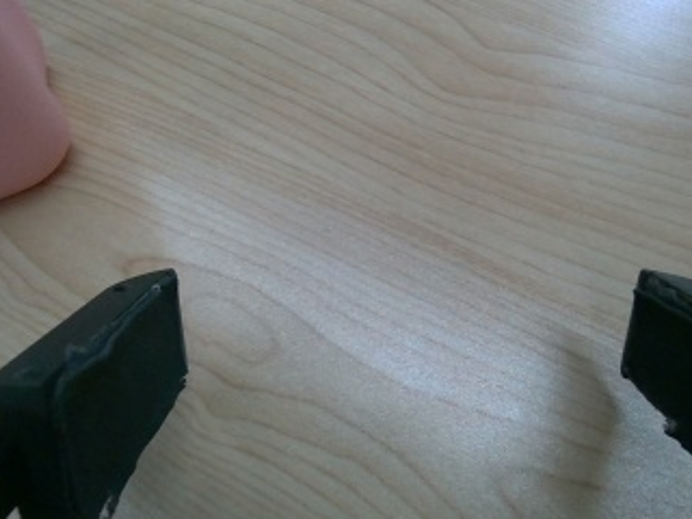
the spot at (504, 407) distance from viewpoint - 0.101 m
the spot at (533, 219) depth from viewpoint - 0.121 m
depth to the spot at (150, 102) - 0.144 m
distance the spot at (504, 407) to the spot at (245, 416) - 0.056 m
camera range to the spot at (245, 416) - 0.101 m
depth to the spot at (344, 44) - 0.154 m
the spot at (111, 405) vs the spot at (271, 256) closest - The spot at (111, 405)
